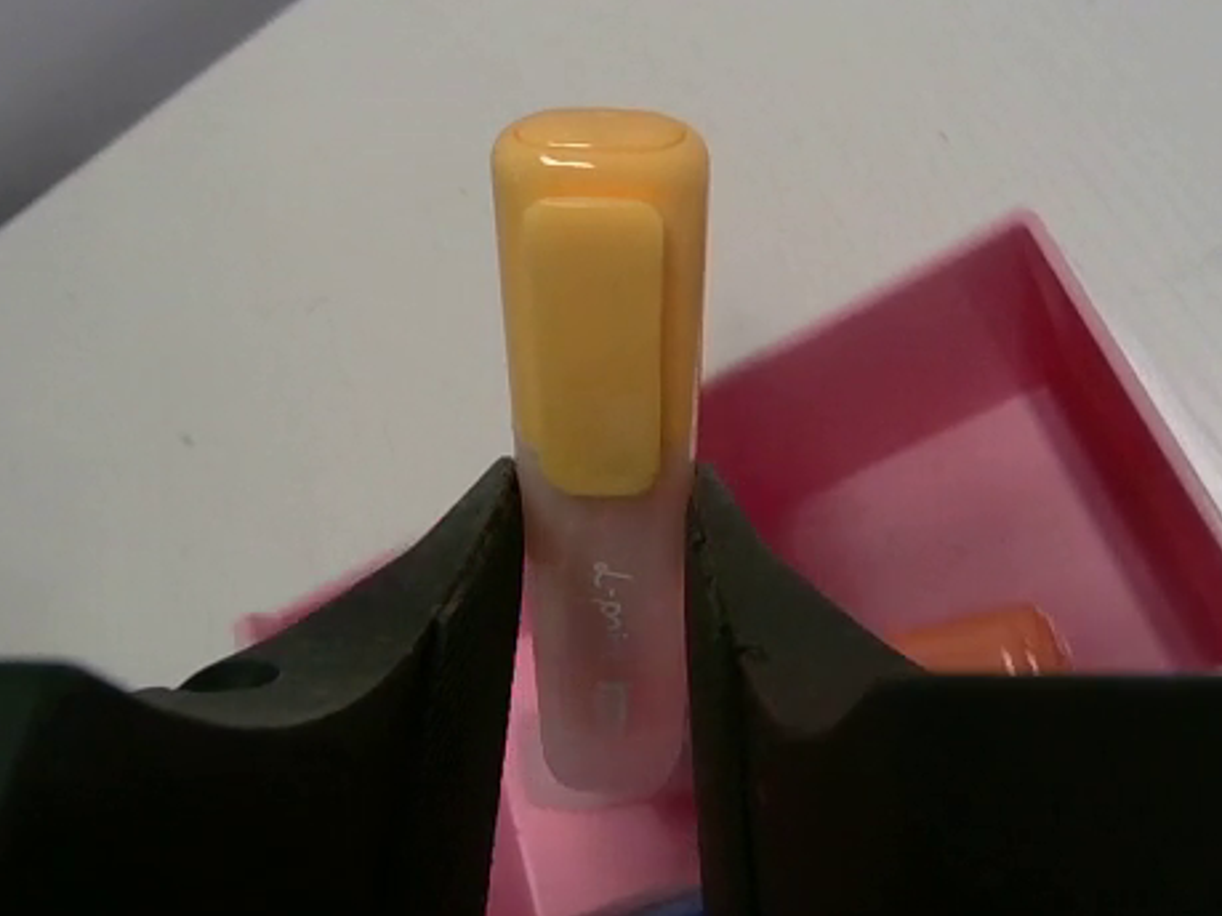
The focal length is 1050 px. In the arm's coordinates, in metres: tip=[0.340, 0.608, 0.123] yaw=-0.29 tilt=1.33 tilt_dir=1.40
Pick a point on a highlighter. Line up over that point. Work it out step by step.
Highlighter: at (600, 185)
Spot straight below the gripper: (606, 488)
Offset right in the image ~ 0.025 m
Offset up in the image ~ 0.016 m
Image right, in the arm's axes = (cos(yaw), sin(yaw)) = (cos(-0.29), sin(-0.29)) = (0.958, -0.286)
Image up, in the arm's axes = (-sin(yaw), cos(yaw)) = (0.286, 0.958)
Move = offset right * image right + offset up * image up = 0.025 * (0.958, -0.286) + 0.016 * (0.286, 0.958) = (0.029, 0.008) m
Target = tip + move = (0.340, 0.608) + (0.029, 0.008) = (0.369, 0.616) m
Distance to move = sqrt(0.029**2 + 0.008**2) = 0.030 m
Lined up to begin with (within 0.02 m)? 0.030 >= 0.02, so no
